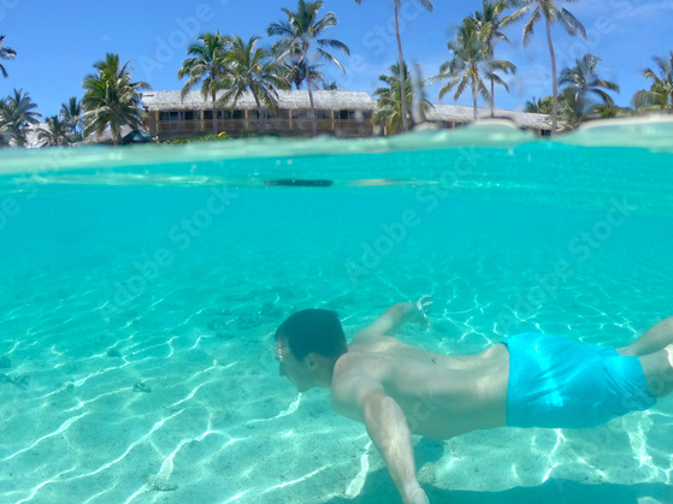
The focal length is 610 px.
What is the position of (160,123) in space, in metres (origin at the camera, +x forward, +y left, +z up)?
(43.10, 12.63, 9.12)

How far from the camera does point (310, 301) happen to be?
35.4ft

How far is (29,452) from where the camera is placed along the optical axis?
550cm

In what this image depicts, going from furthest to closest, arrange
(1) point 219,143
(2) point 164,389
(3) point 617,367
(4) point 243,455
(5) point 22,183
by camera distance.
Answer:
(5) point 22,183, (1) point 219,143, (2) point 164,389, (4) point 243,455, (3) point 617,367

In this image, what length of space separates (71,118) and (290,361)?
55.0m

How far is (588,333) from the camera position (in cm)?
966

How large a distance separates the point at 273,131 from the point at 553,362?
4093 cm

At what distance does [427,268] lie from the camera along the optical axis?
49.6 feet

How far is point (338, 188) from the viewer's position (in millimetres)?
28357

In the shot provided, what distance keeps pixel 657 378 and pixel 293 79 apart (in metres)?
44.7

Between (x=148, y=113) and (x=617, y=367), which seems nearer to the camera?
(x=617, y=367)

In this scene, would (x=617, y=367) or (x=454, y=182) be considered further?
(x=454, y=182)

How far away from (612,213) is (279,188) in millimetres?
15815

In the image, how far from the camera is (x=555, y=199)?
28.0 m

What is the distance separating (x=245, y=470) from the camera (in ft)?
17.1

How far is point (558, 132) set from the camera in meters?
21.0

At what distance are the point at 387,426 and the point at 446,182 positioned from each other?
23.7 metres

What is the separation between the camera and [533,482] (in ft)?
16.9

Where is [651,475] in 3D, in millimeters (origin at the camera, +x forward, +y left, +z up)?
(5447, -2725, -1964)

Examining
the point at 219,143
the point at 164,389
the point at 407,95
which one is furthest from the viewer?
the point at 407,95

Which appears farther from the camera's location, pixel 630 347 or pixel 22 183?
pixel 22 183

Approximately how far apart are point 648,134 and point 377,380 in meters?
15.7

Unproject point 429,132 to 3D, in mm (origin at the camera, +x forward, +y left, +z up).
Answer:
(20159, -2869, 3751)
